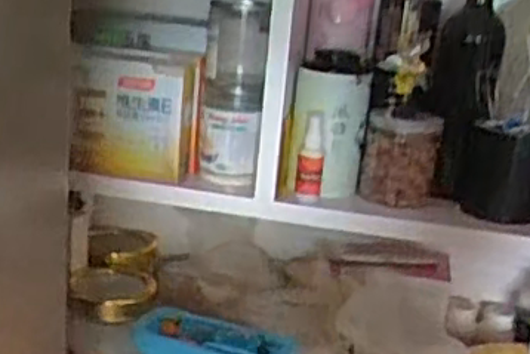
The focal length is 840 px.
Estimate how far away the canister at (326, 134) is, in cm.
94.8
